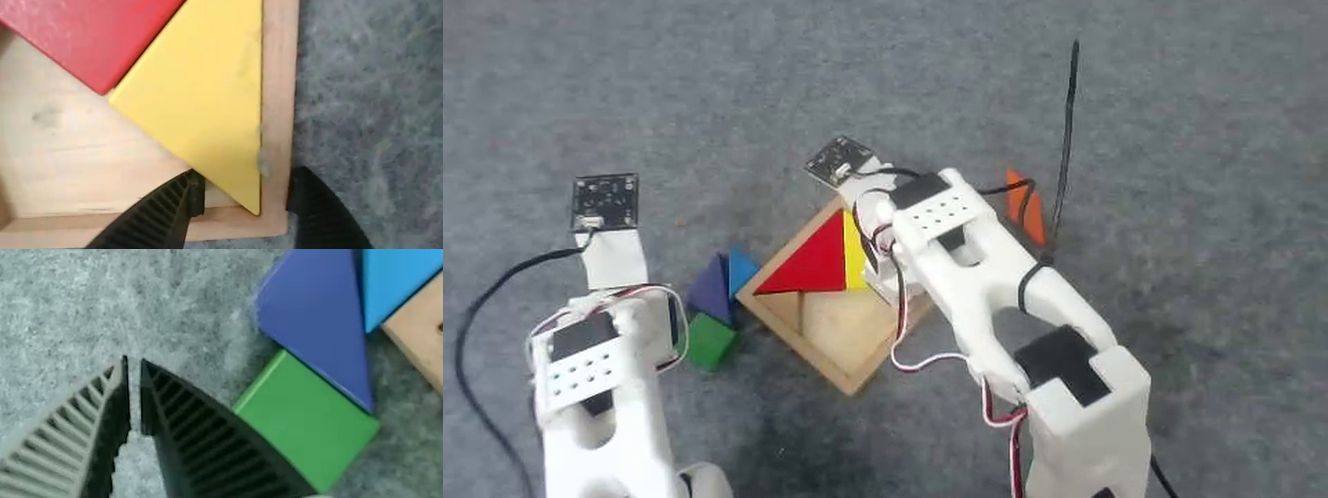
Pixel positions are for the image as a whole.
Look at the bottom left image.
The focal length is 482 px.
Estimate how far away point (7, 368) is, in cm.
15.7
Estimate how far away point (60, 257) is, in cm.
15.5
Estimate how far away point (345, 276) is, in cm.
13.8
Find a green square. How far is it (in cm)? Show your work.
Pixel: (307, 417)
Opposite edges: (255, 380), (352, 460)
Size in the image = sqrt((352 - 255)^2 + (460 - 380)^2) = 126 px
True size ≈ 3.5 cm
Depth = focal length * true size / size in the image = 482 * 3.5 / 126 = 13.4 cm
